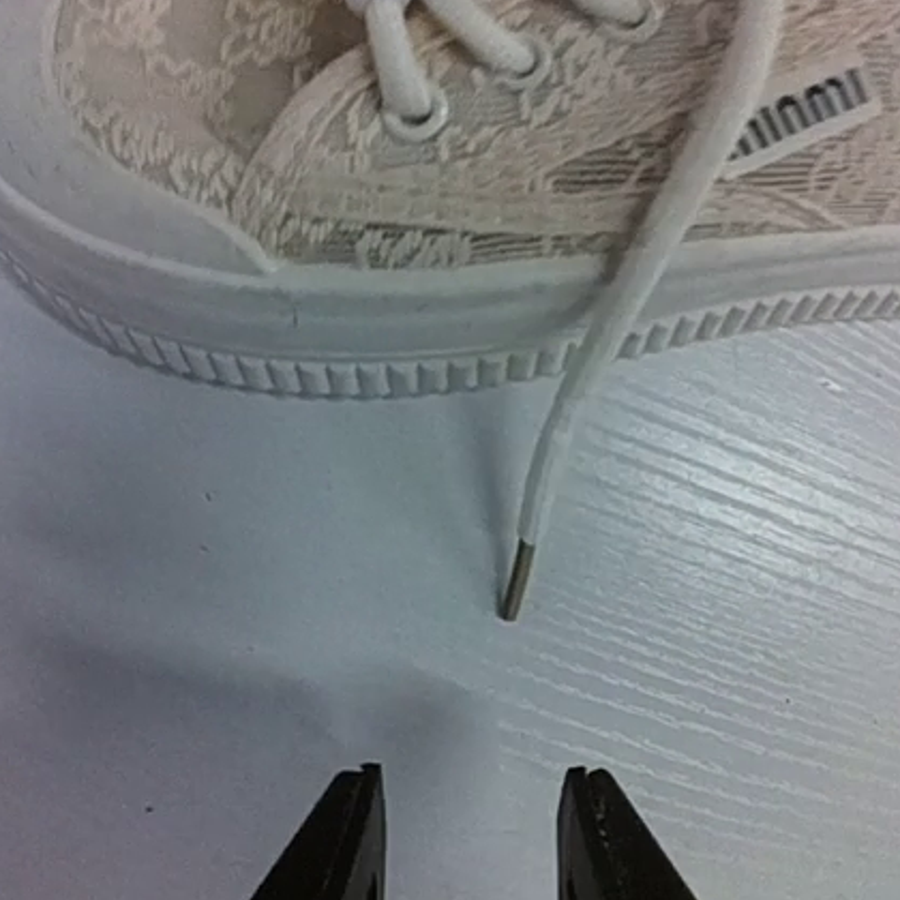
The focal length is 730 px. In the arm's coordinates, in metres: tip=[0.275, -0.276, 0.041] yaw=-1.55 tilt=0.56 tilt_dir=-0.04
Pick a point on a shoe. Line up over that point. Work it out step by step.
Shoe: at (631, 140)
Spot straight below the gripper: (476, 719)
Error right in the image ≈ 0.018 m
Error up in the image ≈ 0.087 m
Image right, in the arm's axes = (cos(yaw), sin(yaw)) = (cos(-1.55), sin(-1.55)) = (0.021, -1.000)
Image up, in the arm's axes = (-sin(yaw), cos(yaw)) = (1.000, 0.021)
Move = error right · image right + error up · image up = 0.018 · (0.021, -1.000) + 0.087 · (1.000, 0.021) = (0.087, -0.016) m
New position = tip + move = (0.275, -0.276) + (0.087, -0.016) = (0.362, -0.292) m
Length of the move = √(0.087² + (-0.016)²) = 0.088 m
Lined up to begin with (within 0.02 m)? 0.088 ≥ 0.02, so no
